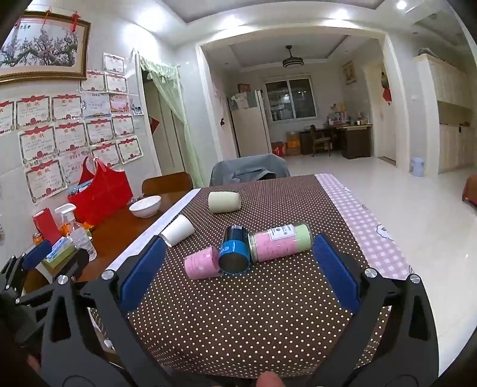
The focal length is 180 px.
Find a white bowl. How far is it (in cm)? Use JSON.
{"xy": [145, 210], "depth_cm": 72.0}
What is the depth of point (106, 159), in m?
1.075
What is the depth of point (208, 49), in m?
2.296
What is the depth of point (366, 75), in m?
2.693
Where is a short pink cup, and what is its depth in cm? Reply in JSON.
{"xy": [201, 265], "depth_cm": 33.1}
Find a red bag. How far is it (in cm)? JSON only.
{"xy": [108, 192], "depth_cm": 86.6}
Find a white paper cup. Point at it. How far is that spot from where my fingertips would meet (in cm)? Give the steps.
Where the fingertips would meet: at (240, 234), depth ≈ 12.9 cm
White paper cup: at (181, 229), depth ≈ 50.6 cm
Ahead = object depth − fingertip depth = 50.6 − 12.9 = 37.7 cm
Right of the fingertips ≈ -16.9 cm
Down from the fingertips ≈ 9.4 cm
Total distance = √(ahead² + right² + down²) = √(37.7² + (-16.9)² + 9.4²) = 42.4 cm
